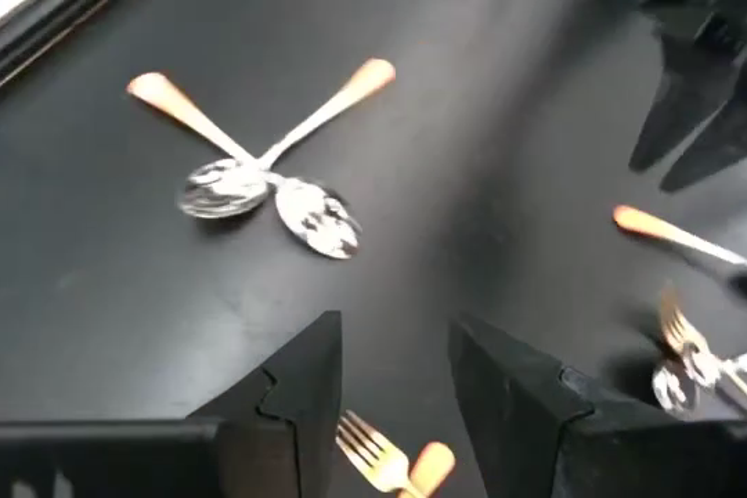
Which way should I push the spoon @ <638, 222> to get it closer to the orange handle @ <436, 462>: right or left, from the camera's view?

left

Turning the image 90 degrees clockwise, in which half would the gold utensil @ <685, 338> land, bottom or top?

bottom

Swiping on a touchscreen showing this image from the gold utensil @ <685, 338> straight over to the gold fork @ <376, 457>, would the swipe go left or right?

left

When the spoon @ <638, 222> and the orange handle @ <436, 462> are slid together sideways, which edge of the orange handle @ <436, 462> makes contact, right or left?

right

